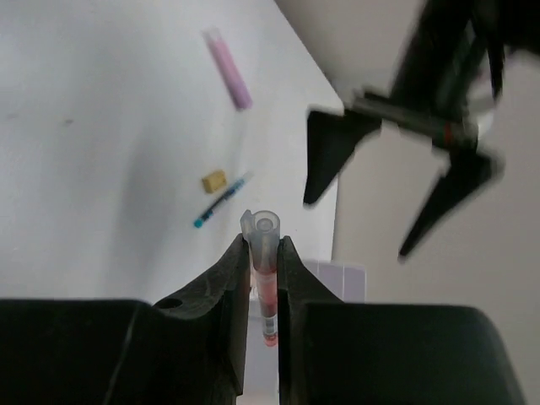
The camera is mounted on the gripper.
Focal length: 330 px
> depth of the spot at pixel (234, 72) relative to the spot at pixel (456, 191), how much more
Around 27.2 cm
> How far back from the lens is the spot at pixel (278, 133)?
Around 59.6 cm
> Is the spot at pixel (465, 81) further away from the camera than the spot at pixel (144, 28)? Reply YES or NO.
NO
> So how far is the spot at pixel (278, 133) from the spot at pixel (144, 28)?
Around 28.3 cm
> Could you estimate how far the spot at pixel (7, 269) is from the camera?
Around 25.3 cm
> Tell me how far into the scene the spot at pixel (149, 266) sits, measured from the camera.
Around 35.9 cm
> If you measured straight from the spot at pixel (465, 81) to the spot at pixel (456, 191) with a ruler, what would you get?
Around 8.0 cm
